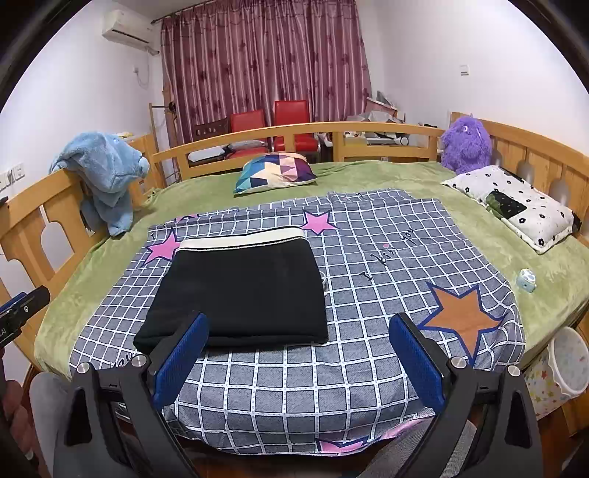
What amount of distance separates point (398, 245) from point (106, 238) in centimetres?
111.4

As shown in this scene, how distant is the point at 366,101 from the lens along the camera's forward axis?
7.019 ft

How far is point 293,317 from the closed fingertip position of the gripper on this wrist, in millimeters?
220

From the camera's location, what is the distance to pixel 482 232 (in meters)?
0.545

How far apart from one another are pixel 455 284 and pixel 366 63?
2.715m

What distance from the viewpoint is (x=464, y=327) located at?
0.299 meters

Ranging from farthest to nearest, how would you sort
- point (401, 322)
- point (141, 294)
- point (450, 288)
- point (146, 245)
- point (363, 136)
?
point (363, 136)
point (146, 245)
point (141, 294)
point (450, 288)
point (401, 322)

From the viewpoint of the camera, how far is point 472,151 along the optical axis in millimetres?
876

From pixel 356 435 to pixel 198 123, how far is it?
2.833 meters

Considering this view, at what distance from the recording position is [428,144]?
117.6 centimetres

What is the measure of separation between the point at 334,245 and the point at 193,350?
488 millimetres

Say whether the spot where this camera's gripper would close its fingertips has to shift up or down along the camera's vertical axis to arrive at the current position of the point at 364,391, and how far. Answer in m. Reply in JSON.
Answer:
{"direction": "down", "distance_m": 0.153}

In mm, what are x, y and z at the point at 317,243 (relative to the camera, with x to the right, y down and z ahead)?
(45, -17, 563)

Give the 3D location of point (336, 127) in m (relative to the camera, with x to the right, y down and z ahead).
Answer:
(0.207, -0.679, 1.111)

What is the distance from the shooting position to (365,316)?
0.364 m

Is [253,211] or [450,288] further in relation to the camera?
[253,211]

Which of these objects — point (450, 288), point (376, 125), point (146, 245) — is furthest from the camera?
point (376, 125)

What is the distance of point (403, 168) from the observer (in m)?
1.113

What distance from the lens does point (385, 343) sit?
31.1cm

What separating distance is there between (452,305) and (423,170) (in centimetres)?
102.0

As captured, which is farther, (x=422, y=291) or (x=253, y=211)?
(x=253, y=211)

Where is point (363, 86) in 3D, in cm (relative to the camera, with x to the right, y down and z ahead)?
(74.7, -188.8, 203.9)

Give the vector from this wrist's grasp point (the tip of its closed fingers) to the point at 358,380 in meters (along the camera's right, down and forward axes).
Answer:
(0.080, 0.142, 0.139)

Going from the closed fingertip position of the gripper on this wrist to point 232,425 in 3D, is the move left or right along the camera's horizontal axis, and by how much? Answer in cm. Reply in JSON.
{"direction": "left", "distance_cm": 9.4}

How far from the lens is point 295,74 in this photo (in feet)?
6.286

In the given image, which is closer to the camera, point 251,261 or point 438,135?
point 251,261

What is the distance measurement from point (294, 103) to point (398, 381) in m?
2.446
